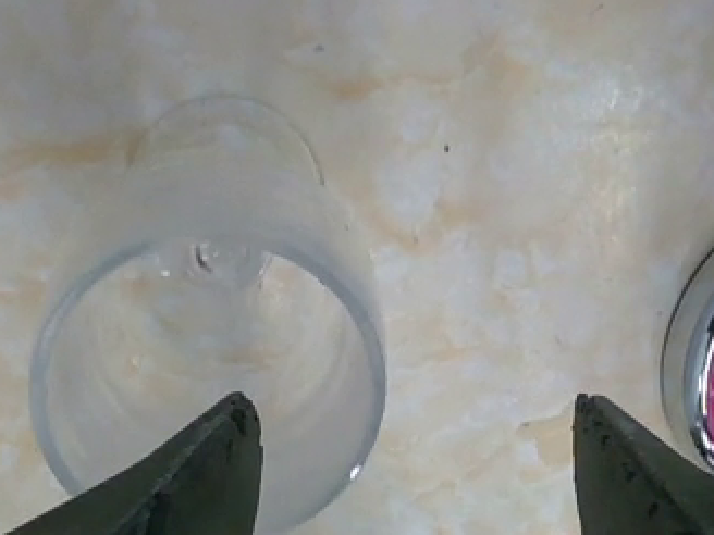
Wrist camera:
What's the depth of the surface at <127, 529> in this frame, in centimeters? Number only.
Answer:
8.9
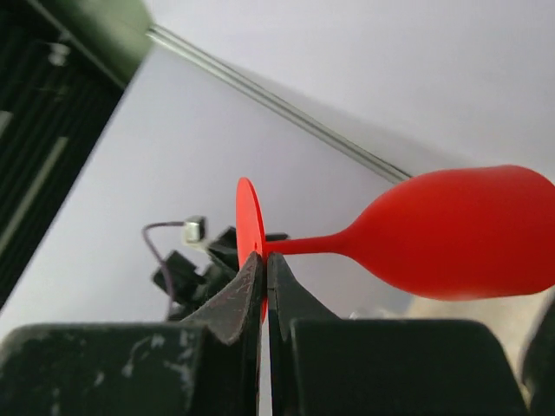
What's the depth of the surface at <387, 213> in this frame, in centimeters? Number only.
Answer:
15.9
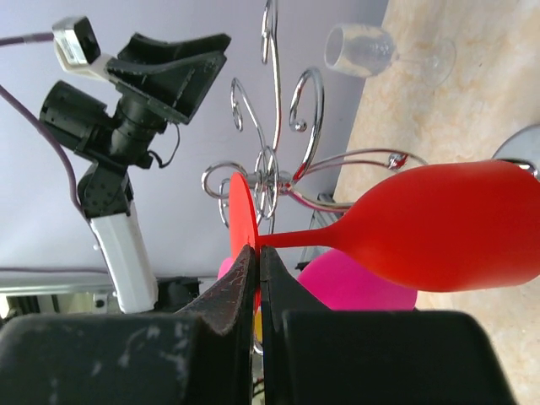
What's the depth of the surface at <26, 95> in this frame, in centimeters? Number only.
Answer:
63.0
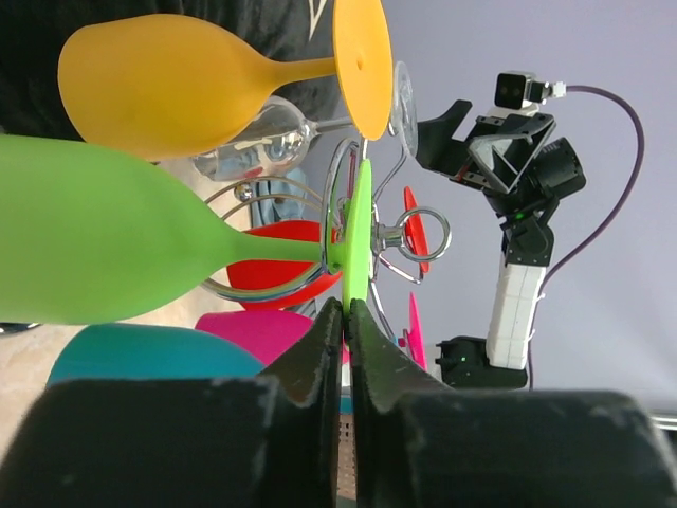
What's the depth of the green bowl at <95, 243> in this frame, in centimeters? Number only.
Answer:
13.5
